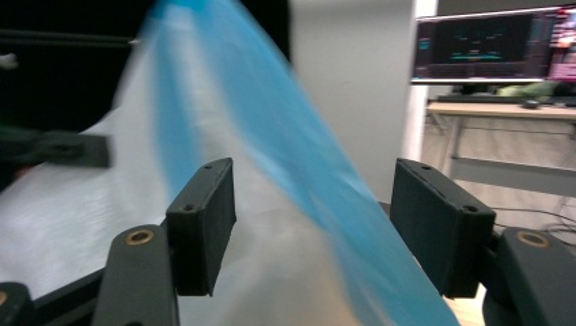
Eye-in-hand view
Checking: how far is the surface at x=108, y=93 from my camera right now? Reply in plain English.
The estimated depth of the surface at x=108, y=93 from the camera is 1134mm.
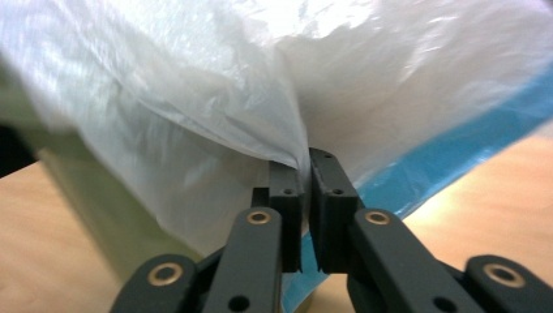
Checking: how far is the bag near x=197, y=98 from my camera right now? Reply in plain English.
The estimated depth of the bag near x=197, y=98 from the camera is 101mm.
